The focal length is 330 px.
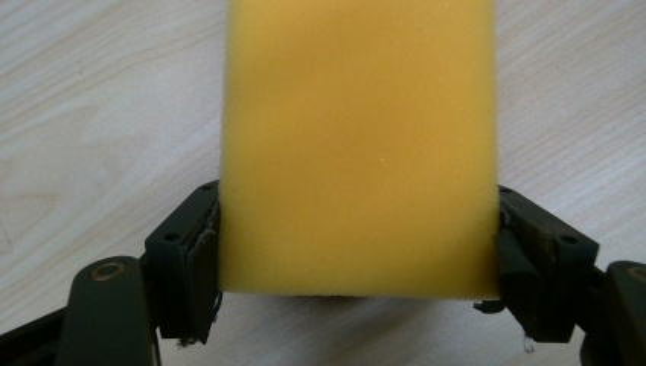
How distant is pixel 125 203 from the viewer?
122mm

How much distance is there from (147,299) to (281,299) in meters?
0.062

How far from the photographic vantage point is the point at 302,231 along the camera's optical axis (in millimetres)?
79

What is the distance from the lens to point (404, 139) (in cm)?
8.0

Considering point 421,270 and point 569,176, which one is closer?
point 421,270

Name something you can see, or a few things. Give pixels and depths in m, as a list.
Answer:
- yellow sponge (358, 144): 0.080 m

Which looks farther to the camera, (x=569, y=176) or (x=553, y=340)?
(x=569, y=176)

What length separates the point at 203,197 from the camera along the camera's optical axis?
8.5cm

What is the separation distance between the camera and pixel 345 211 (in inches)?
3.10

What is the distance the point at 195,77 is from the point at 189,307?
8.8 centimetres

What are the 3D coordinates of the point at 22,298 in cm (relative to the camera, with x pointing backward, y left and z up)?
(-12.2, 11.2, -4.3)

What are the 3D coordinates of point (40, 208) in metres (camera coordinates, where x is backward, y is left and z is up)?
(-0.124, 0.107, -0.009)

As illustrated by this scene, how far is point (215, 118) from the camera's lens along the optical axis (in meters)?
0.122

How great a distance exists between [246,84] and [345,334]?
0.284 ft

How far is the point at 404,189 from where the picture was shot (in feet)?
0.258

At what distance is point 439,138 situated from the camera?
0.261 feet

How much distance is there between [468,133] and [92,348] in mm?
84
